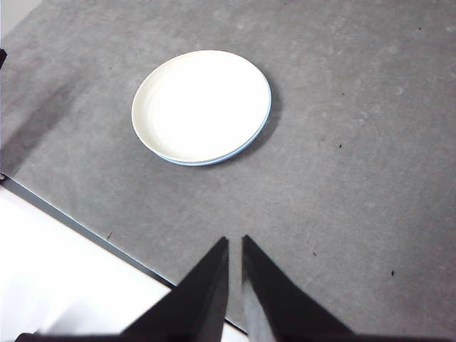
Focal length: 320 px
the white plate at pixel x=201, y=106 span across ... 21 cm
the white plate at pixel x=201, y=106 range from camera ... 49 cm
